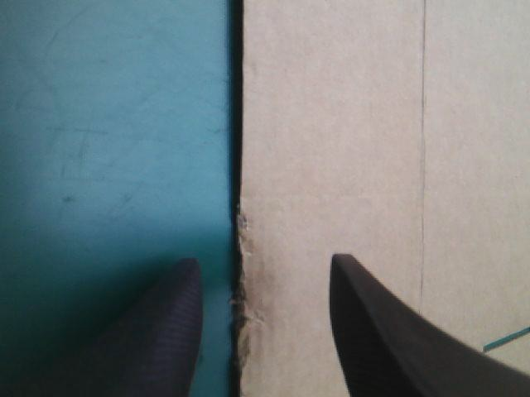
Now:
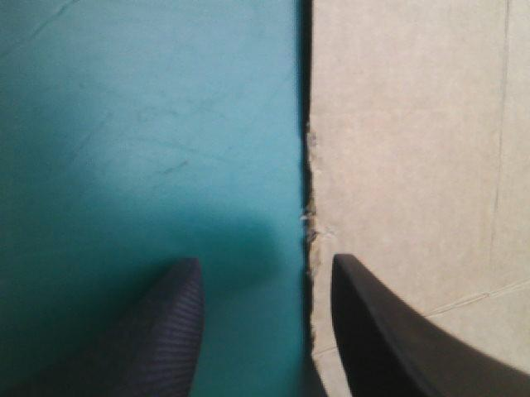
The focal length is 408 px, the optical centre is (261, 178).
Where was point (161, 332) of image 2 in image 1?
on the gripper
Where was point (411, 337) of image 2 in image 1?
on the gripper
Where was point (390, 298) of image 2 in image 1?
on the gripper
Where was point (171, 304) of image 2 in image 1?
on the gripper
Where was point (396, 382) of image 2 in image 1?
on the gripper
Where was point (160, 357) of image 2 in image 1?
on the gripper
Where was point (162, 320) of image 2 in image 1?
on the gripper
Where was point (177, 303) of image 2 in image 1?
on the gripper
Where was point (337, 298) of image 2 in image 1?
on the gripper
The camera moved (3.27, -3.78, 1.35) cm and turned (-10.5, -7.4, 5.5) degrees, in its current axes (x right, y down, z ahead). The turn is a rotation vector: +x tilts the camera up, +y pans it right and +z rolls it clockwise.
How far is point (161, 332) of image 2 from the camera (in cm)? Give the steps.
In image 1: it moves with the camera, so can't triangulate
Depth ≈ 8.1 cm
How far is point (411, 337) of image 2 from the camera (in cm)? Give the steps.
In image 1: it moves with the camera, so can't triangulate
Depth ≈ 7.5 cm
